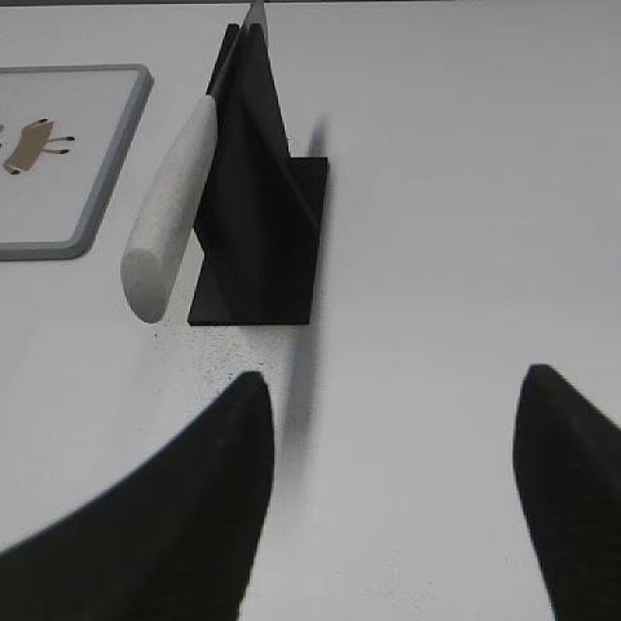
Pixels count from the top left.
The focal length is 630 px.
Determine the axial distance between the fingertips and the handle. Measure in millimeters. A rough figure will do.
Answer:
166
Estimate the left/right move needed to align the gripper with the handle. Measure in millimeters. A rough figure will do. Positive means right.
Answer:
-94
